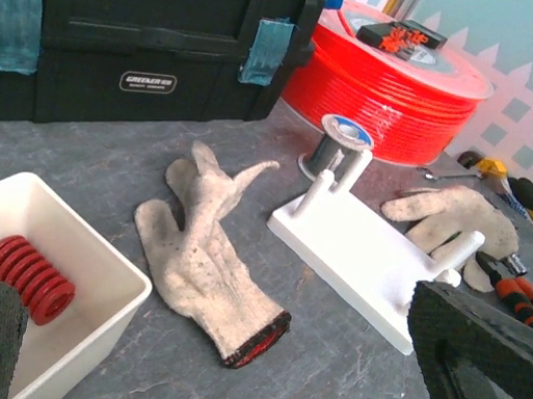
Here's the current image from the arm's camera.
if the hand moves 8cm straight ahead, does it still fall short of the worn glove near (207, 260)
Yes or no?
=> Yes.
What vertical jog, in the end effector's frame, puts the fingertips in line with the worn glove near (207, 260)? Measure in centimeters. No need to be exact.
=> It's 11cm down in the gripper's frame.
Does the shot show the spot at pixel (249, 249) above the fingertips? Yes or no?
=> Yes.
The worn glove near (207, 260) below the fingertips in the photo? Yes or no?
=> No.
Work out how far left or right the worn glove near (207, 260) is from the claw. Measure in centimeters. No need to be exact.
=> I'd say 1cm left.
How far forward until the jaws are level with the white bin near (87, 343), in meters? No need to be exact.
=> Looks like 0.06m.
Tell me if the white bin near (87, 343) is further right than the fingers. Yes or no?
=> No.
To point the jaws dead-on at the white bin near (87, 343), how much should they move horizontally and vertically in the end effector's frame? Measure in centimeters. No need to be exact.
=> Shift 6cm left and 7cm down.
